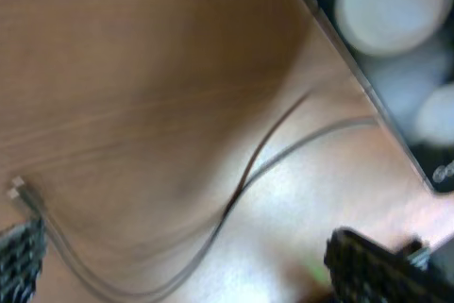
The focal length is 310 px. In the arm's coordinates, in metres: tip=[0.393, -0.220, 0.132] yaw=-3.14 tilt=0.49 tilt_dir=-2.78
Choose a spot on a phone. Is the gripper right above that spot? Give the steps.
Phone: at (400, 11)
Going straight down, the gripper lands at: (101, 129)
Offset right in the picture ≈ 0.140 m
Offset up in the picture ≈ 0.077 m
Picture right, in the arm's axes = (cos(yaw), sin(yaw)) = (cos(-3.14), sin(-3.14)) = (-1.000, -0.002)
Picture up, in the arm's axes = (-sin(yaw), cos(yaw)) = (0.002, -1.000)
Move = offset right * picture right + offset up * picture up = 0.140 * (-1.000, -0.002) + 0.077 * (0.002, -1.000) = (-0.140, -0.077) m
Goal = tip + move = (0.393, -0.220) + (-0.140, -0.077) = (0.253, -0.297) m
Length of the move = sqrt((-0.140)^2 + (-0.077)^2) = 0.160 m
Lined up (within 0.02 m)? 0.160 >= 0.02, so no
